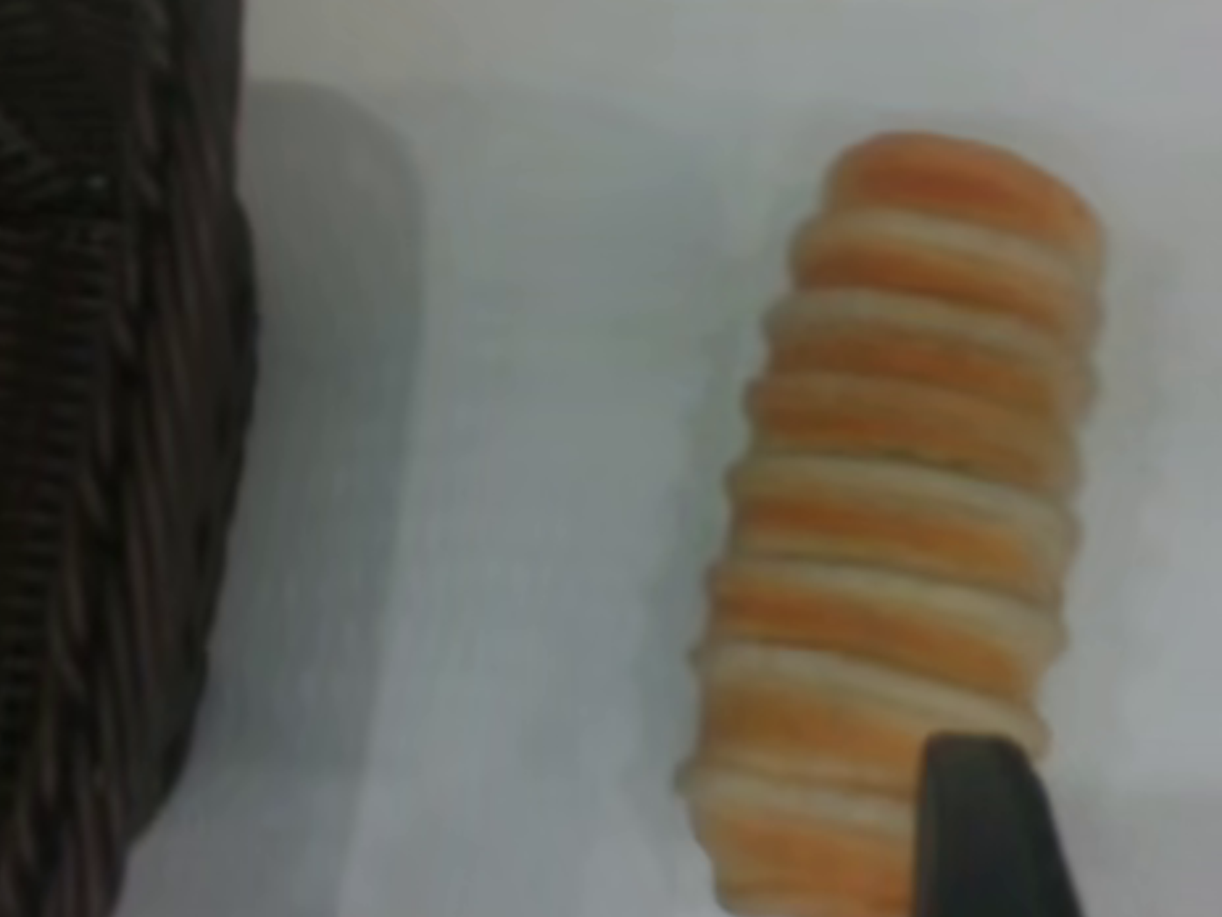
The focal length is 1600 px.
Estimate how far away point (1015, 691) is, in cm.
26.8
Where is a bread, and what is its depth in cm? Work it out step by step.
Pixel: (888, 578)
Opposite edges: (732, 511), (1068, 564)
Apparent size = √((1068 - 732)² + (564 - 511)²) = 340 px
Actual size ≈ 5.9 cm
Distance from the camera = focal length · actual size / apparent size = 1600 · 5.9 / 340 = 27.8 cm
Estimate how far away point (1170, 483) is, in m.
0.310
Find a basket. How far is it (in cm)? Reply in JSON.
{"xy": [46, 254], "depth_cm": 33.5}
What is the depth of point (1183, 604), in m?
0.304
